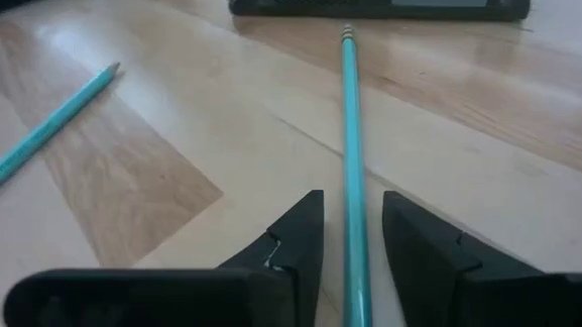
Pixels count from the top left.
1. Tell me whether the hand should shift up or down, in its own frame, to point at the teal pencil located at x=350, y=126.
up
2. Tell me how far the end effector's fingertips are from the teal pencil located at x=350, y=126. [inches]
1 inch
